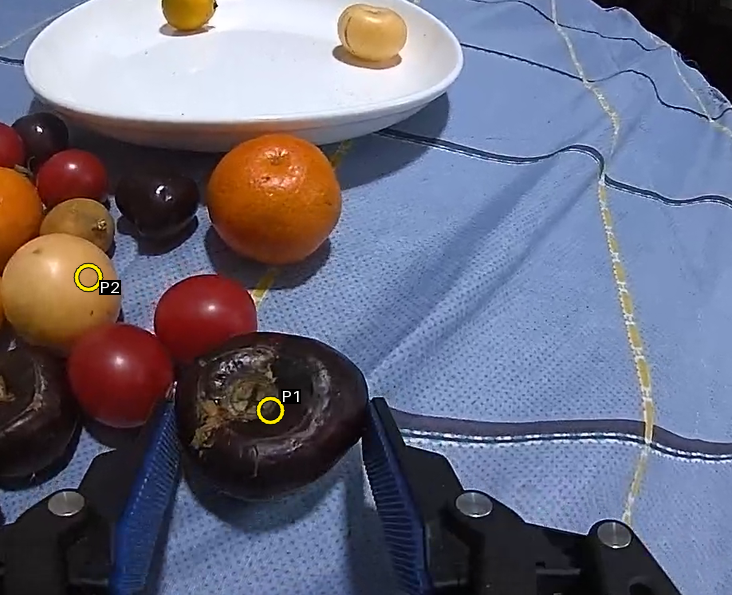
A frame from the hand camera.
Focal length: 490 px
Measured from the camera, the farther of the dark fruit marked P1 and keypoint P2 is keypoint P2.
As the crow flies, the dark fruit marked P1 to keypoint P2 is 7 cm.
